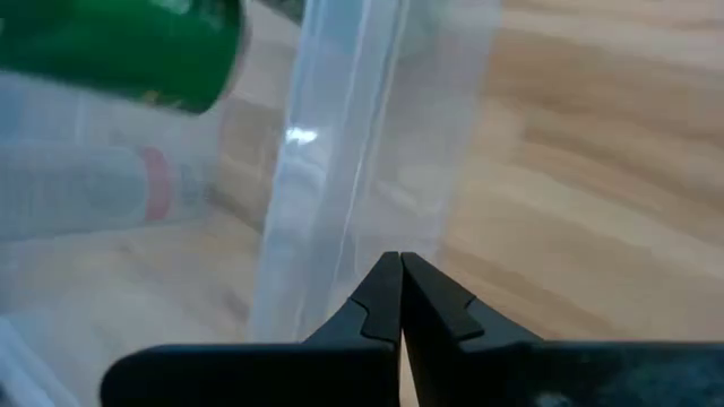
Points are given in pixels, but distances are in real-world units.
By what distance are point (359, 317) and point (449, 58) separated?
17.2 cm

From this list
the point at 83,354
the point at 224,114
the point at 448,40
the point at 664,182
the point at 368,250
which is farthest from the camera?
the point at 83,354

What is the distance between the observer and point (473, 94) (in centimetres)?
19.3

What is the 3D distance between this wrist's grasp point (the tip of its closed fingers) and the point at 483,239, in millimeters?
97

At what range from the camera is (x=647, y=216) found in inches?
6.23

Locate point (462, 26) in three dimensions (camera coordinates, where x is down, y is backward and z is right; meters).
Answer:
(-0.095, -0.194, 0.050)

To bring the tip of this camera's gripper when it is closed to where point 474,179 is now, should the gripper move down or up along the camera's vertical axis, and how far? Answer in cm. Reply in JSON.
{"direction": "up", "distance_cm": 3.2}

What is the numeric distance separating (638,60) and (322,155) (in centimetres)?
16.8

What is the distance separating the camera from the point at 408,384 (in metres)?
0.22

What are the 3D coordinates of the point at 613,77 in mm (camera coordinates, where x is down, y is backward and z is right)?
(-57, -163, 110)

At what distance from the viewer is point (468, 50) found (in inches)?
7.60

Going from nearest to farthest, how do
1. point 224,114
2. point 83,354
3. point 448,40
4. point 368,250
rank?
point 448,40 → point 368,250 → point 224,114 → point 83,354

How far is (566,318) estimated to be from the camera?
0.17 meters

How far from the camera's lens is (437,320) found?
67 mm

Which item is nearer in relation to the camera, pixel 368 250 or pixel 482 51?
pixel 482 51

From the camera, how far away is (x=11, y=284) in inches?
20.15

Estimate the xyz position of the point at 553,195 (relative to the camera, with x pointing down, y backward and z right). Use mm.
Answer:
(-5, -176, 89)

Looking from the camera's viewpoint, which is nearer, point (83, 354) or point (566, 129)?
point (566, 129)

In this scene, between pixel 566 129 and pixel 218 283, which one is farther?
pixel 218 283

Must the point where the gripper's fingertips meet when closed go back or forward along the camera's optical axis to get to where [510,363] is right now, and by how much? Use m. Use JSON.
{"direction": "back", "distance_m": 0.069}

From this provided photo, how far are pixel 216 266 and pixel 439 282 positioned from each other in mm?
257

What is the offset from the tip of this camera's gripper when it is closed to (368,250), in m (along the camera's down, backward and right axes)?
(0.010, -0.118, -0.011)

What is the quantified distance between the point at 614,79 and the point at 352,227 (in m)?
0.16

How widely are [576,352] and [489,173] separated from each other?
6.48 inches

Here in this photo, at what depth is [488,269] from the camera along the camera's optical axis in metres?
0.19

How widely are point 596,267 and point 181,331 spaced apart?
1.060 ft

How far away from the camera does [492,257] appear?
19.1cm
